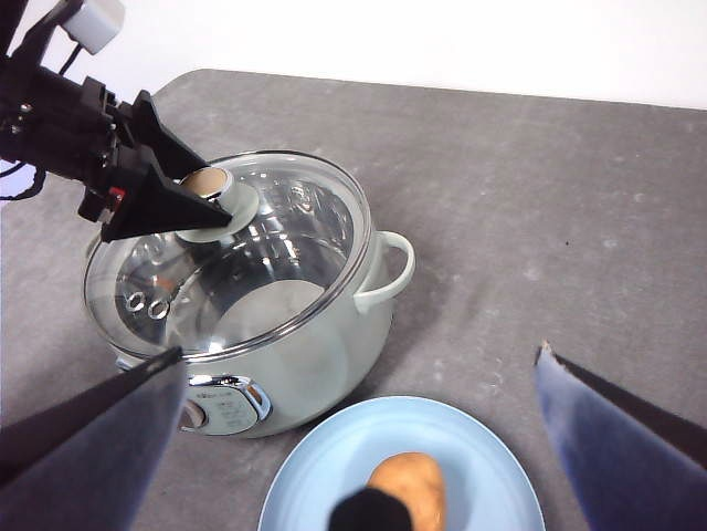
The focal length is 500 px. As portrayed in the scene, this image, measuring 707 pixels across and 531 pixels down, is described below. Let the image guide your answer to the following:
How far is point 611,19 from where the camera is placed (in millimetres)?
617

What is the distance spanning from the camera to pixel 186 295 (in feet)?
1.624

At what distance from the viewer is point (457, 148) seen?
0.674m

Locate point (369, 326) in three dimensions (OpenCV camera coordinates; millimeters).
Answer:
(6, 51, 405)

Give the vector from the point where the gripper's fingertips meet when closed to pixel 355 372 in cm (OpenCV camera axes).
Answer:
(-0.6, 6.4, 28.0)

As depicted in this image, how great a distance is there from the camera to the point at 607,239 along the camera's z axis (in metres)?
0.521

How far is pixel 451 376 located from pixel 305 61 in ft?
2.144

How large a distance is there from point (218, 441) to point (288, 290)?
16.8cm

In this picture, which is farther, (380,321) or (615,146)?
(615,146)

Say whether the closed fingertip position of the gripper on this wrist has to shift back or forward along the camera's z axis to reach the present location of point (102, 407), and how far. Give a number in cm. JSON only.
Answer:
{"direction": "back", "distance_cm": 4.0}

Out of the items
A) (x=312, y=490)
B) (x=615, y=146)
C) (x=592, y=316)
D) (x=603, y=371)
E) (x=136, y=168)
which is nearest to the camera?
(x=136, y=168)

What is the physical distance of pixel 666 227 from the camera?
518mm

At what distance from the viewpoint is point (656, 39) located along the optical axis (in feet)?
2.002

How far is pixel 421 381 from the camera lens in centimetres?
44.9

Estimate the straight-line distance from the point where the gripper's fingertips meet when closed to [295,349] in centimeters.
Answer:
22.6

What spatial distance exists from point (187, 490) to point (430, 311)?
0.882ft

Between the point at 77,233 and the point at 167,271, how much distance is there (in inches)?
11.65

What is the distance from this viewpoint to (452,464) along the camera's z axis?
0.389m

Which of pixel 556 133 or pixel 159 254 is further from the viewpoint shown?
pixel 556 133

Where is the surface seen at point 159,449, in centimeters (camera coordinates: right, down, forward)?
(-4.6, 4.2, 11.3)

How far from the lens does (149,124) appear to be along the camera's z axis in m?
0.372

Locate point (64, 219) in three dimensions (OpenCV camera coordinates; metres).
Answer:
(-0.426, -0.063, 0.716)

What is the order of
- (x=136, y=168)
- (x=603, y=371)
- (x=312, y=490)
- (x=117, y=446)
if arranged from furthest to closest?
(x=603, y=371) → (x=312, y=490) → (x=136, y=168) → (x=117, y=446)

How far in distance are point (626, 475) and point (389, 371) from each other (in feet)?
1.220

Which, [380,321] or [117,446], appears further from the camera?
[380,321]

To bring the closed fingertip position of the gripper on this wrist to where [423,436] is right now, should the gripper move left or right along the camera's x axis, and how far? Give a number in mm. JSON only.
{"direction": "right", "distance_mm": 50}

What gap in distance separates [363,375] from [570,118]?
47.3 cm
